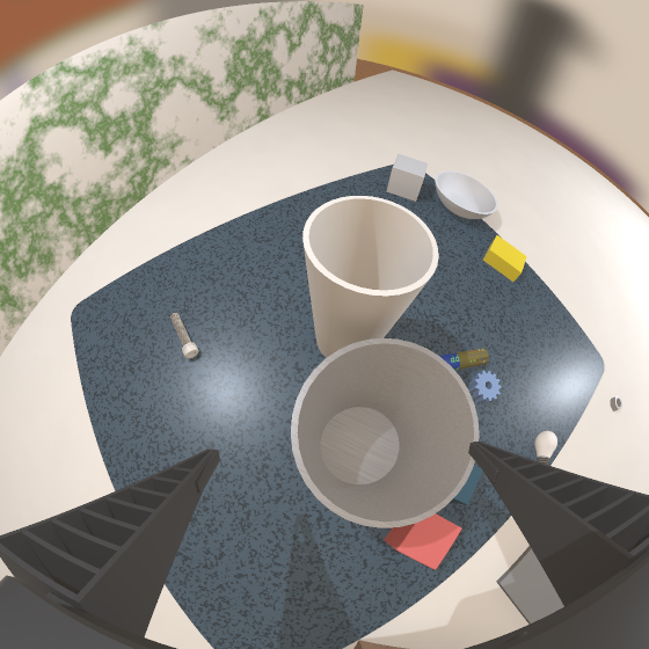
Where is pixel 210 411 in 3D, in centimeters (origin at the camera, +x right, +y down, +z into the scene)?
(-8.6, 6.6, 20.9)

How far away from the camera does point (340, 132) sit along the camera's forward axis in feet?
1.370

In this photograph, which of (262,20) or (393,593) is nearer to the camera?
(393,593)

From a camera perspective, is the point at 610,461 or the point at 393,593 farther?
the point at 610,461

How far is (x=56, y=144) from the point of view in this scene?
0.789ft

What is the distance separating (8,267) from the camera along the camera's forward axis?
25.7cm

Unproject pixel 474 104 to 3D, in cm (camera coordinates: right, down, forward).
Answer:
(41.7, -61.0, 60.2)

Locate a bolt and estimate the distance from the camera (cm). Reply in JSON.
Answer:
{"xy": [184, 337], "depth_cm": 22.6}

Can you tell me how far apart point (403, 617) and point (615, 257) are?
0.614m

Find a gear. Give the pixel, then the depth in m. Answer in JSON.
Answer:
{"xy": [485, 387], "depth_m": 0.218}

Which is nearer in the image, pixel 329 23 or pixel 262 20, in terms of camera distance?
pixel 262 20

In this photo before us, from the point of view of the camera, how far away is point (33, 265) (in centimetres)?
30.0

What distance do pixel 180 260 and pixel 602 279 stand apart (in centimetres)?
57.1

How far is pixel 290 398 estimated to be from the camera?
0.717 feet

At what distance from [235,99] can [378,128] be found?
312 mm

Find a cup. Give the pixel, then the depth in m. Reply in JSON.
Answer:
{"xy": [384, 432], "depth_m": 0.206}

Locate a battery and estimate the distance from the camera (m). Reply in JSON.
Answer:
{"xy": [466, 358], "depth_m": 0.226}

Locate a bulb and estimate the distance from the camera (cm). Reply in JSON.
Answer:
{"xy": [545, 446], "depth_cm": 18.8}

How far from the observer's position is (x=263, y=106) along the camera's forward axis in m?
0.565

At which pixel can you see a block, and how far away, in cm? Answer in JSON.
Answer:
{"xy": [424, 539], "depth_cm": 14.6}

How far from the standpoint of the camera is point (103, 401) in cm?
20.2

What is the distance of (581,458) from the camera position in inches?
7.77

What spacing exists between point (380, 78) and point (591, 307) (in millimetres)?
765
